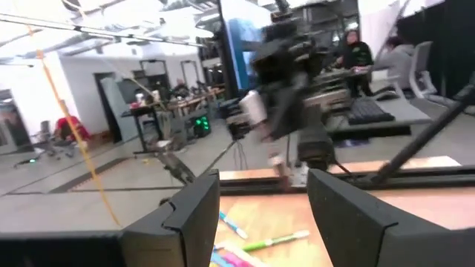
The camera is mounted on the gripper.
Input: What side-to-side motion aligns the claw with the green marker?
Output: Right: 4.7cm
Input: By how much should the gripper move forward to bring its tips level with the green marker?
Output: 28.3cm
Input: Camera frame question: should the TCP go up or down to point at the green marker?
Output: Down
